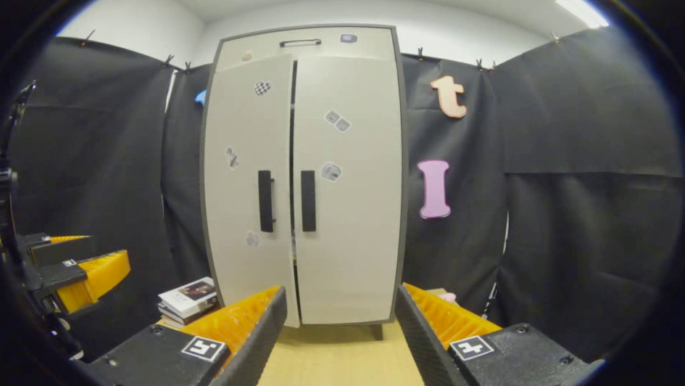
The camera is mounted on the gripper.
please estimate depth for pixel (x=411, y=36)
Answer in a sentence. Its depth is about 99.1 cm.
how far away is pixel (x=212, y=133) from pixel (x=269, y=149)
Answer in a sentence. It comes to 18.3 cm.
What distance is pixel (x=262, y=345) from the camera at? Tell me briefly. Close to 8.7 cm.
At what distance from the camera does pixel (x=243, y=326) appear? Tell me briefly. Close to 9.0 cm.
